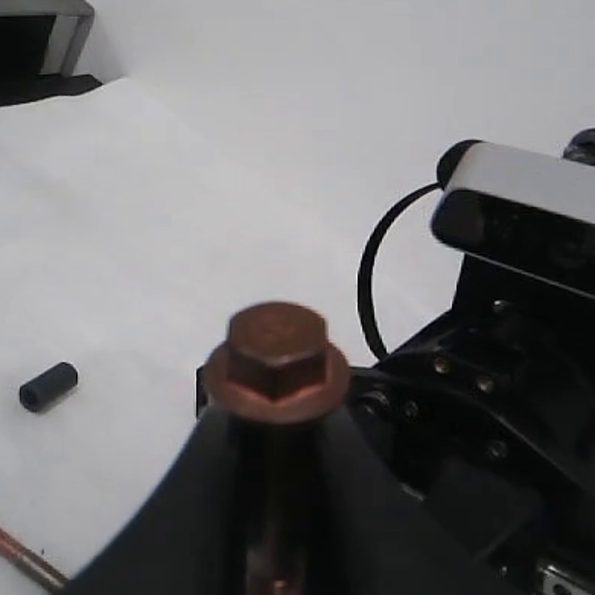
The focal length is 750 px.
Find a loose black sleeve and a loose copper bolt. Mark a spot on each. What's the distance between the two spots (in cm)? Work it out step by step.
Loose black sleeve: at (47, 387), depth ≈ 43.9 cm
Loose copper bolt: at (17, 553), depth ≈ 35.7 cm
Gap in the image plane ≈ 6.4 cm
Depth gap = 43.9 - 35.7 = 8.2 cm
Total distance = √(gap in the image plane² + depth gap²) = √(6.4² + 8.2²) = 10.4 cm
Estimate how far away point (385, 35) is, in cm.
72.0
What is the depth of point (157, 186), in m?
0.715
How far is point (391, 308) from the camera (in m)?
0.756
